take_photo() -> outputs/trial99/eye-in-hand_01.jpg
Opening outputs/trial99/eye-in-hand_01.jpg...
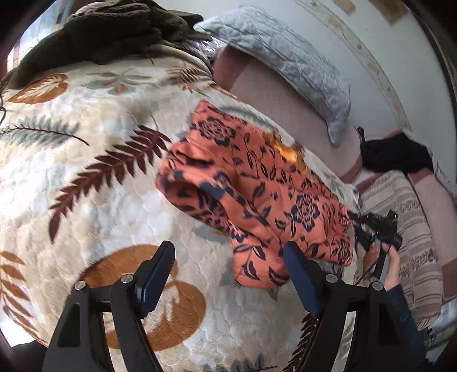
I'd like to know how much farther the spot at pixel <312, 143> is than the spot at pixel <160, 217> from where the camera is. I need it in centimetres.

From the viewpoint, the spot at pixel <312, 143> is farther than the spot at pixel <160, 217> by approximately 41.2 centimetres.

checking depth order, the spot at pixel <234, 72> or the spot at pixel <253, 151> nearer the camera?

The spot at pixel <234, 72> and the spot at pixel <253, 151> differ in depth, and the closer of them is the spot at pixel <253, 151>.

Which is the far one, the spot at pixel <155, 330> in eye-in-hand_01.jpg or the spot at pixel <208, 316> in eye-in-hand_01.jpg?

From the camera's viewpoint, the farther of the spot at pixel <155, 330> in eye-in-hand_01.jpg and the spot at pixel <208, 316> in eye-in-hand_01.jpg is the spot at pixel <208, 316> in eye-in-hand_01.jpg.

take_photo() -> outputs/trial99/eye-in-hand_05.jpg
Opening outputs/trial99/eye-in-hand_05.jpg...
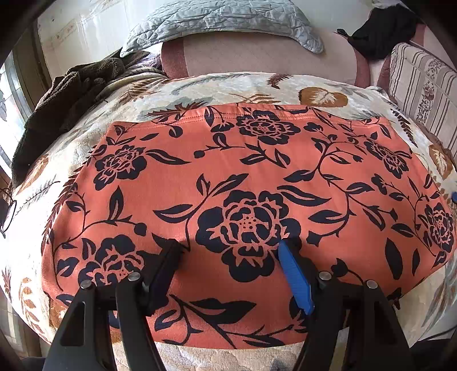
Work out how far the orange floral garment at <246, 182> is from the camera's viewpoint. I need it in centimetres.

Looking through the camera, the orange floral garment at <246, 182> is about 14.0 centimetres away.

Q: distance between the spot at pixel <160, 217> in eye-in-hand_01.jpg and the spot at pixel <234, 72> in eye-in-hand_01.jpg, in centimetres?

Straight-line distance, the spot at pixel <160, 217> in eye-in-hand_01.jpg to the spot at pixel <234, 72> in eye-in-hand_01.jpg: 51.9 centimetres.

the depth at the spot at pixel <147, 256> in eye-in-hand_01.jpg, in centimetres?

The distance from the camera to the spot at pixel <147, 256> in eye-in-hand_01.jpg comes out to 15.4 centimetres.

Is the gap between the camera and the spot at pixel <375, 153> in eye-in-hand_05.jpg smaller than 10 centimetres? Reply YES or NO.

NO.

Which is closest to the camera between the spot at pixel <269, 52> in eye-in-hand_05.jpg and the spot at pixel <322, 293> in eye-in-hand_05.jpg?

The spot at pixel <269, 52> in eye-in-hand_05.jpg and the spot at pixel <322, 293> in eye-in-hand_05.jpg differ in depth, and the closer of them is the spot at pixel <322, 293> in eye-in-hand_05.jpg.

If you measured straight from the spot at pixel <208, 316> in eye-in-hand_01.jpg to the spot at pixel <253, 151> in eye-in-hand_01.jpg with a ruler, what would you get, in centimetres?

The direct distance between the spot at pixel <208, 316> in eye-in-hand_01.jpg and the spot at pixel <253, 151> in eye-in-hand_01.jpg works out to 27.8 centimetres.

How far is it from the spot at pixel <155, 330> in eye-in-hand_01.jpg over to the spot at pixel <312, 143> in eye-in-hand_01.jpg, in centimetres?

Measured point to point, the spot at pixel <155, 330> in eye-in-hand_01.jpg and the spot at pixel <312, 143> in eye-in-hand_01.jpg are 70.6 centimetres apart.

